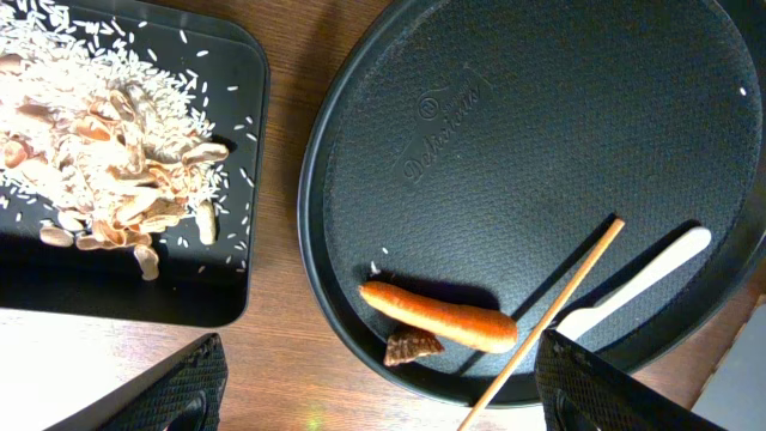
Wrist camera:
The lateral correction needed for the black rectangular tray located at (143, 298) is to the left.
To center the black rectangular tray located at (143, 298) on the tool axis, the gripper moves 16.2 centimeters left and 9.2 centimeters down.
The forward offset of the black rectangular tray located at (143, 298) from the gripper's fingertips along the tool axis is 13.8 centimeters.
